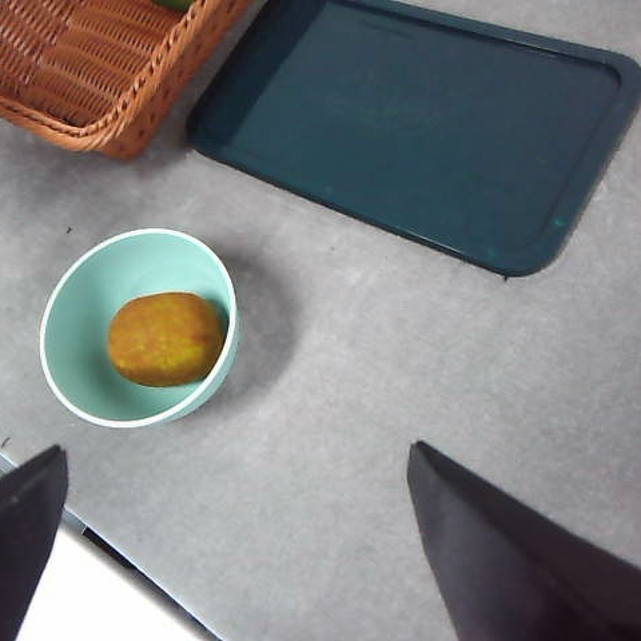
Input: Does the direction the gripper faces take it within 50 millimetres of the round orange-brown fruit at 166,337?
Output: No
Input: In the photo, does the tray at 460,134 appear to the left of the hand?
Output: No
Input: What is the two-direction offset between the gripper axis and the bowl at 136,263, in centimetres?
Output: Left 6.4 centimetres and down 3.3 centimetres
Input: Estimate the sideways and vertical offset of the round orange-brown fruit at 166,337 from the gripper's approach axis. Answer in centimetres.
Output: Left 4.1 centimetres and down 6.1 centimetres
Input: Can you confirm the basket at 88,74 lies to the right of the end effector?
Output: No
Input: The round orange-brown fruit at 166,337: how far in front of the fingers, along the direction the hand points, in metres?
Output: 0.209 metres
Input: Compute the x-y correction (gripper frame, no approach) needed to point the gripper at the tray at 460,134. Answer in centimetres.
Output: Right 14.2 centimetres and up 4.2 centimetres
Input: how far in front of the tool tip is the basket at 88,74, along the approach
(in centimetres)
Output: 42.1 centimetres
